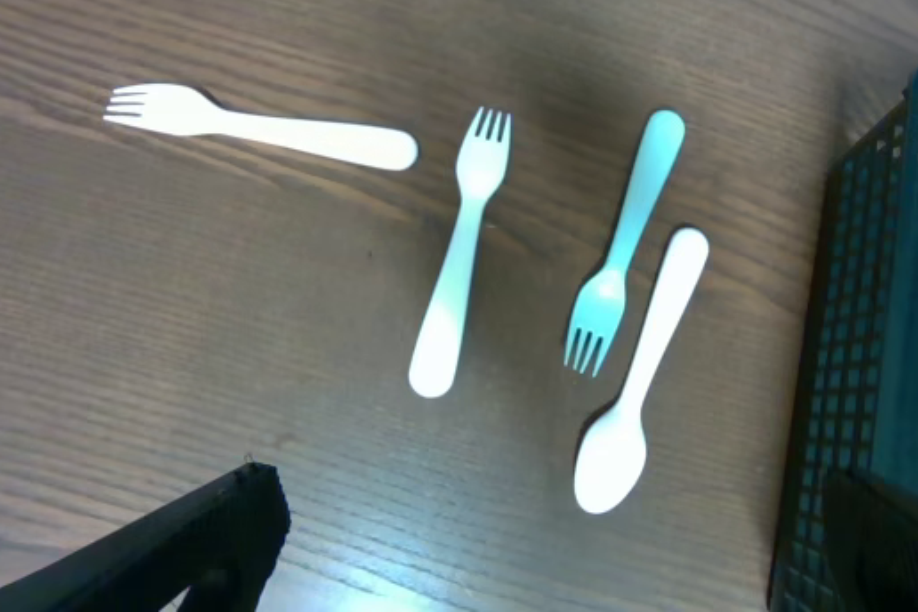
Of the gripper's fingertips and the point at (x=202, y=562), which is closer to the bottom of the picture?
The point at (x=202, y=562) is closer to the bottom edge than the gripper's fingertips.
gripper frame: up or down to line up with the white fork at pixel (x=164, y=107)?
In gripper coordinates, pointing straight at the white fork at pixel (x=164, y=107) requires the gripper to move up.
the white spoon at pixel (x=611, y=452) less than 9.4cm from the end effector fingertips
No.
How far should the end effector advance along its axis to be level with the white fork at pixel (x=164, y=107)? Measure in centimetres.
The forward offset of the white fork at pixel (x=164, y=107) from the gripper's fingertips along the gripper's pointing direction is 23.8cm.
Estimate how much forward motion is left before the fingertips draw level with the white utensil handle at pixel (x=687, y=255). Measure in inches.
The gripper's remaining advance to be level with the white utensil handle at pixel (x=687, y=255) is 8.9in.
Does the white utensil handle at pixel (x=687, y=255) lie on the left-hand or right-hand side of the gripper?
The side of the gripper that the white utensil handle at pixel (x=687, y=255) is on is the right.
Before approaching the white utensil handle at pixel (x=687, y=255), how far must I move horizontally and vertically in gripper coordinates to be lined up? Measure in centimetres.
The in-plane displacement from the gripper axis to the white utensil handle at pixel (x=687, y=255) amounts to 7.8cm right and 5.0cm down.
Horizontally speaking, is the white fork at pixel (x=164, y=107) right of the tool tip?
No.
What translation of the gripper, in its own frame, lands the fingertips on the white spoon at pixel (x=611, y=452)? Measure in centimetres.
Measured from the fingertips in the tool frame, the white spoon at pixel (x=611, y=452) lies 3.3cm right, 13.0cm down and 15.7cm forward.
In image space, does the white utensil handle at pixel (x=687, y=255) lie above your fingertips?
Yes.
